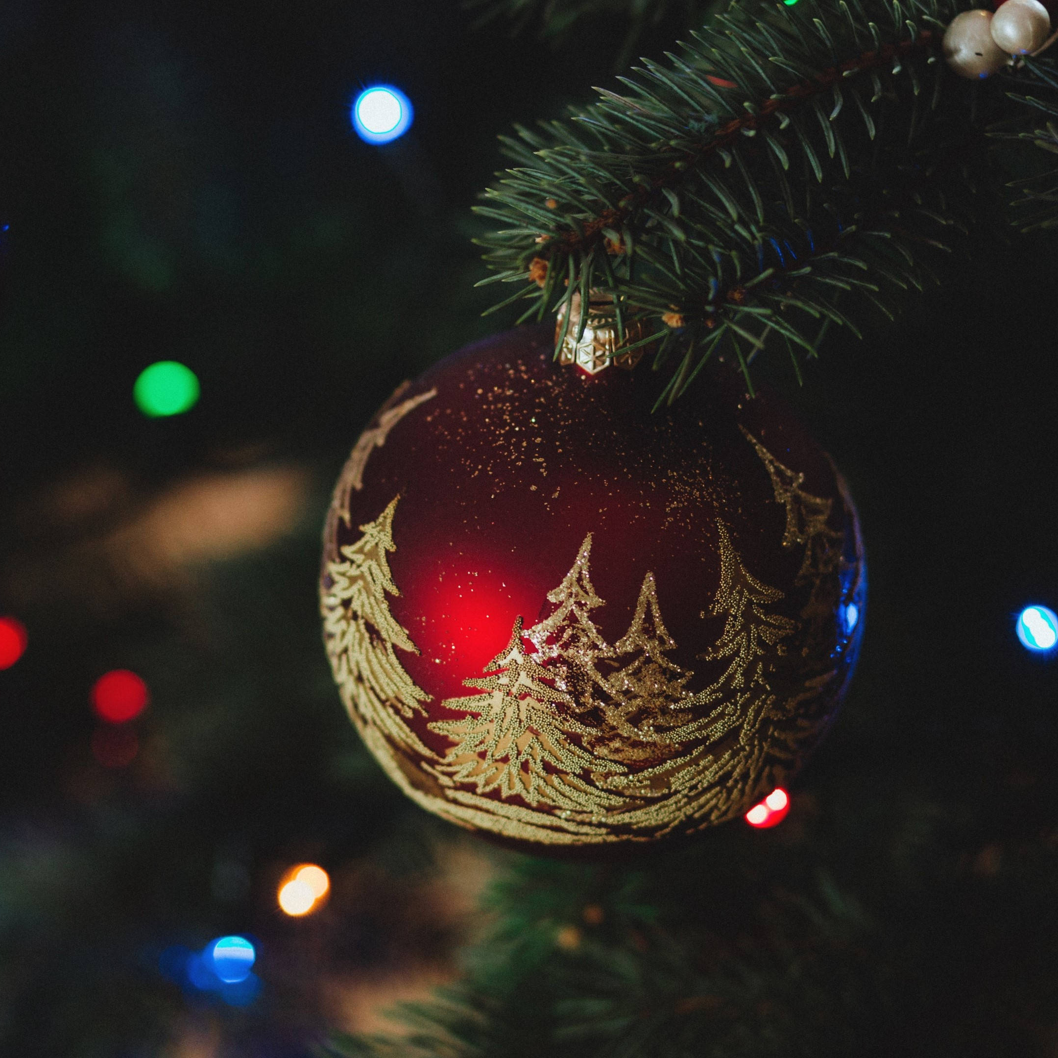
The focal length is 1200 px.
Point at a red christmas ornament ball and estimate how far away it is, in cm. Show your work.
Position in the image: (587, 599)
Edges: (324, 542), (854, 652)
Size in pixels = √((854 - 324)² + (652 - 542)²) = 541 px
Actual size ≈ 8.0 cm
Distance = focal length × actual size / size in pixels = 1200 × 8.0 / 541 = 17.7 cm
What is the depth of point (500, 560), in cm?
17.3
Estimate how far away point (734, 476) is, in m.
0.176
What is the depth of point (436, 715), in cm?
18.2
